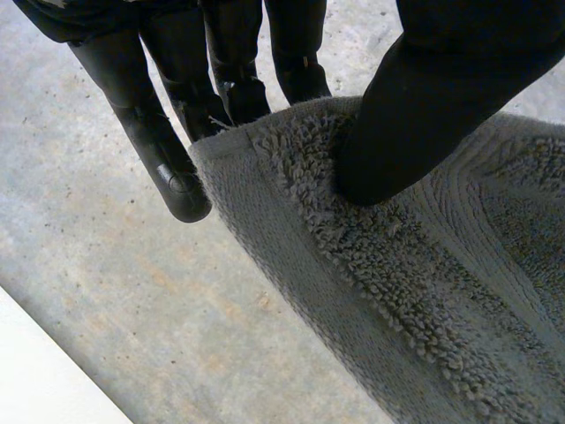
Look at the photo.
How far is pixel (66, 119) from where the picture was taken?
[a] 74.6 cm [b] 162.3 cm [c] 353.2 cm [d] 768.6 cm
[a] 74.6 cm
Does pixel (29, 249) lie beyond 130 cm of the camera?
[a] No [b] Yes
[a] No
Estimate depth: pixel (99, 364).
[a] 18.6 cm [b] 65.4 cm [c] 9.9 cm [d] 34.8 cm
[b] 65.4 cm
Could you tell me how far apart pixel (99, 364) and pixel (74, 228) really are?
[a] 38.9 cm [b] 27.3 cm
[b] 27.3 cm
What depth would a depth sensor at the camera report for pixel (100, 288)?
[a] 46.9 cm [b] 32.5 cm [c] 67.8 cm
[c] 67.8 cm
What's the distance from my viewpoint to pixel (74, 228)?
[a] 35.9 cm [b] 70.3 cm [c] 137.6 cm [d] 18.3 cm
[b] 70.3 cm
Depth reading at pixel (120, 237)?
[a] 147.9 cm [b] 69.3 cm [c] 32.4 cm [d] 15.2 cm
[b] 69.3 cm
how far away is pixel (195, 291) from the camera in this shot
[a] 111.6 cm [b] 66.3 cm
[b] 66.3 cm
